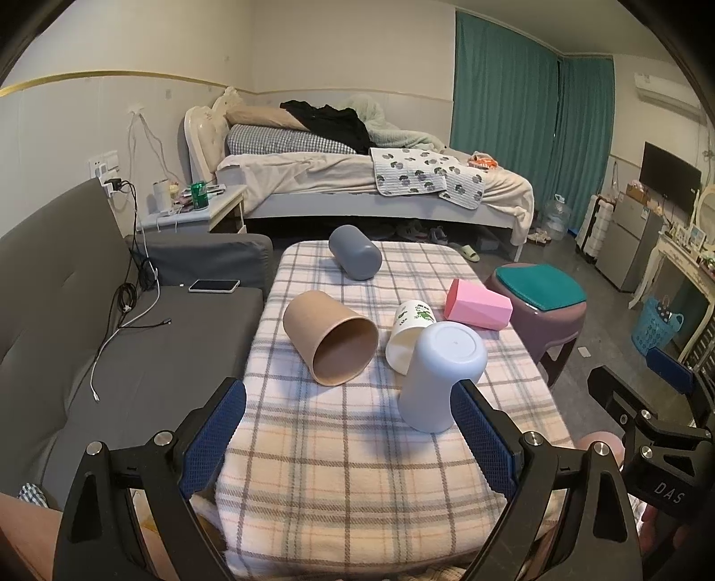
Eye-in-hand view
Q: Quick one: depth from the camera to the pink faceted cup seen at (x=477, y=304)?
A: ~0.360 metres
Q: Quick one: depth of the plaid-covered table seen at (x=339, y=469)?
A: ~0.227 metres
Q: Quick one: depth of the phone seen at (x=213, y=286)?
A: ~0.802 metres
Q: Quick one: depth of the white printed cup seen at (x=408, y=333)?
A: ~0.293 metres
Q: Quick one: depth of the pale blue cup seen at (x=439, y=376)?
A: ~0.213 metres
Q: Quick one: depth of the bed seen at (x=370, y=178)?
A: ~1.394 metres
